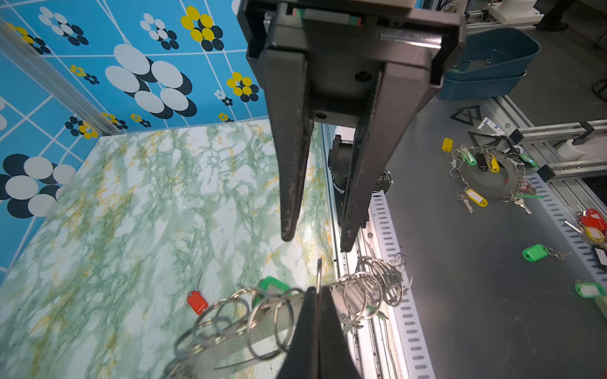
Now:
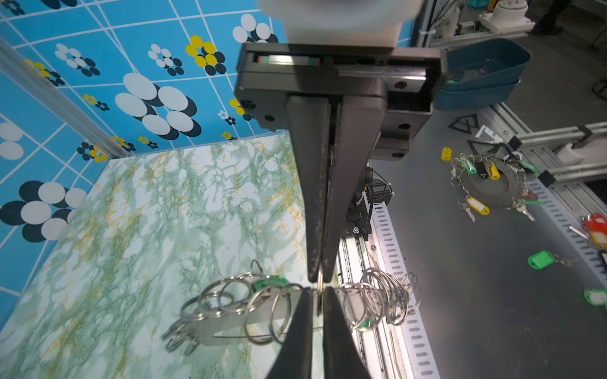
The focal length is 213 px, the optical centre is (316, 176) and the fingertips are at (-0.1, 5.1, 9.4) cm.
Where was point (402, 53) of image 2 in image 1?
[420, 16]
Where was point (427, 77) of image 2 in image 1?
[443, 46]
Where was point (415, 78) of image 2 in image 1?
[429, 46]
